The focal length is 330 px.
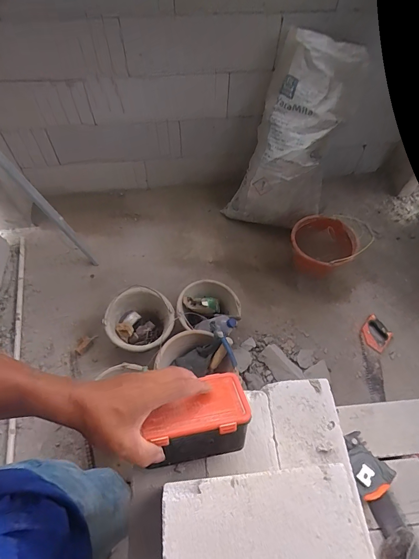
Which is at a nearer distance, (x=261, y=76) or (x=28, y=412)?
(x=28, y=412)

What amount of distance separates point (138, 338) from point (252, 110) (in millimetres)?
1105

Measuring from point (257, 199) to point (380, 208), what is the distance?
2.360ft

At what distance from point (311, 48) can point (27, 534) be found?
4.656ft

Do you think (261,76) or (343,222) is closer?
(261,76)

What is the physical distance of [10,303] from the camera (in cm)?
144.8

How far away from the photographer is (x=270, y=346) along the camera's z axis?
1.309 meters

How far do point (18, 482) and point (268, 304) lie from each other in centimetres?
117.4

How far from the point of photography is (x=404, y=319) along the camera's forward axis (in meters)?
1.414

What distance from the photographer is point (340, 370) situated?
1.303 metres

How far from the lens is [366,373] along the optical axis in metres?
1.295

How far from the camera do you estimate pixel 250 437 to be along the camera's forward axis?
454mm

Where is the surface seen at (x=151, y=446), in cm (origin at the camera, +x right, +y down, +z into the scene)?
(-6.4, 18.4, 35.9)

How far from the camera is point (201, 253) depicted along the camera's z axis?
159.7cm

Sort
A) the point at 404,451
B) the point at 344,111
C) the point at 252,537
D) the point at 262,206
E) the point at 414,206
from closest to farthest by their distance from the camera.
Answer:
the point at 252,537 < the point at 404,451 < the point at 344,111 < the point at 262,206 < the point at 414,206

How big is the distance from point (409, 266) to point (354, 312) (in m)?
0.406

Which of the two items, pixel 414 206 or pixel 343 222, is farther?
pixel 414 206

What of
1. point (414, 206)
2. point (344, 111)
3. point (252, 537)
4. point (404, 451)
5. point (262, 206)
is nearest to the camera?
point (252, 537)

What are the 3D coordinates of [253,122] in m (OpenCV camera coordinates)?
(0.201, -0.720, 1.488)

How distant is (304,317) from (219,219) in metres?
0.641

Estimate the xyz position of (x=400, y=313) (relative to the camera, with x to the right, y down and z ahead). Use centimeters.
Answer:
(84.3, 14.9, 143.2)

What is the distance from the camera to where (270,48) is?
1224mm

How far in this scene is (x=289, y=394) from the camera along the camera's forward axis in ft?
1.601
